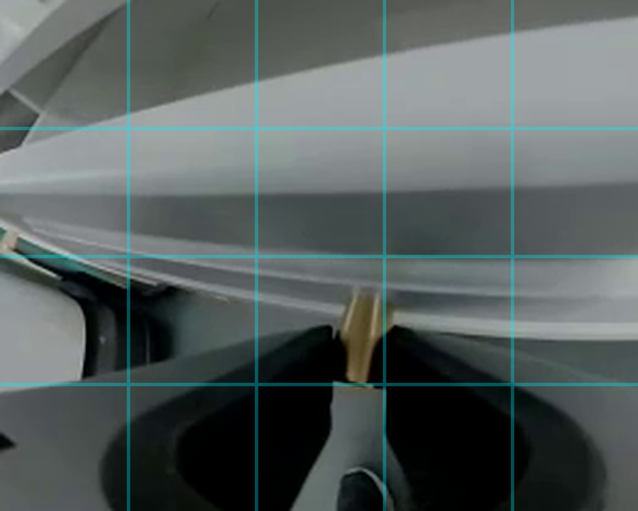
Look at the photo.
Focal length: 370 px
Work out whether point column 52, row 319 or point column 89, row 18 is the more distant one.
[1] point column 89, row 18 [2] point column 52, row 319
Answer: [2] point column 52, row 319
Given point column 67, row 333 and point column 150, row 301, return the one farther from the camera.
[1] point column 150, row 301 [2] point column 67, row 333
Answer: [1] point column 150, row 301
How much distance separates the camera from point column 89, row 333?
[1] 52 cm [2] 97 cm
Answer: [2] 97 cm
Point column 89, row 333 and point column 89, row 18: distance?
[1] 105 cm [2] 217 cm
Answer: [1] 105 cm
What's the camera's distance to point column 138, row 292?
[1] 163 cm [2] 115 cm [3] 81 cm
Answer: [2] 115 cm
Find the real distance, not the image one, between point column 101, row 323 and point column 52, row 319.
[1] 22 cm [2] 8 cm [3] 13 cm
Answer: [3] 13 cm
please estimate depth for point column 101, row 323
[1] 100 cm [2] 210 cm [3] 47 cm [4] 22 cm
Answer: [1] 100 cm
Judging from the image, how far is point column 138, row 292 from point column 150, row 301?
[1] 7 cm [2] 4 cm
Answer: [1] 7 cm
